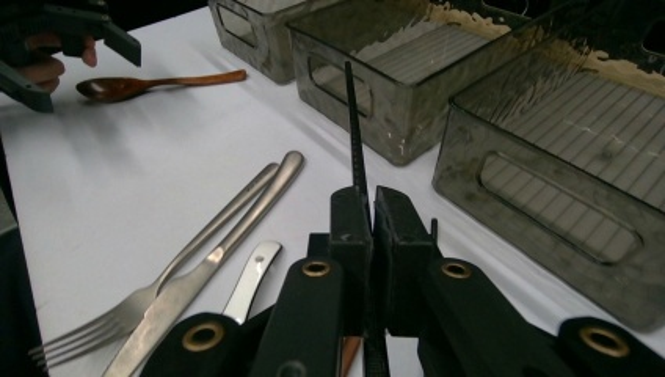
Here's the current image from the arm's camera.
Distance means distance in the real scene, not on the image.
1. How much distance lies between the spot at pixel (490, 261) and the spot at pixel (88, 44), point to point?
About 0.398m.
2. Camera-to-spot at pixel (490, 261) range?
About 0.217m.
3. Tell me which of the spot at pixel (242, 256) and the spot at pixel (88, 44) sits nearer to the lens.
The spot at pixel (242, 256).
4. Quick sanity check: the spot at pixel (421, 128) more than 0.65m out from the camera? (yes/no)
No.
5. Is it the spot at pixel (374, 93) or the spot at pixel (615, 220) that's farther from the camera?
The spot at pixel (374, 93).
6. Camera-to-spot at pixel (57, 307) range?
About 0.219m.
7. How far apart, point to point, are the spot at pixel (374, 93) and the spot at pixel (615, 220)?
About 0.163m.
